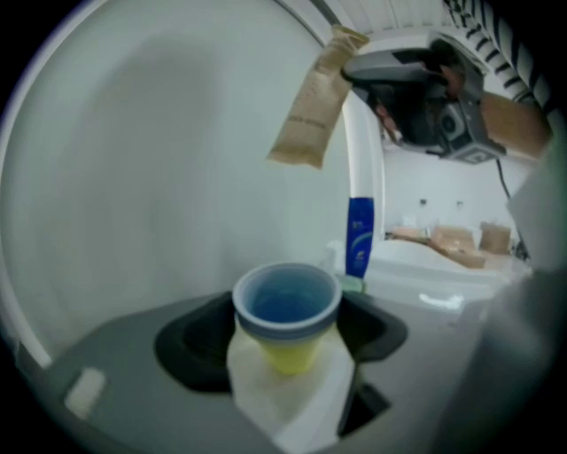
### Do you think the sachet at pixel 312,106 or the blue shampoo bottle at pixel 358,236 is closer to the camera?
The sachet is the nearer one.

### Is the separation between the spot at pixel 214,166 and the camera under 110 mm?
no

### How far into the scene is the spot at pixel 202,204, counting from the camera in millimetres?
It's 231 mm away.

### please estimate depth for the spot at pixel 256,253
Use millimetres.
Roughly 347 mm.

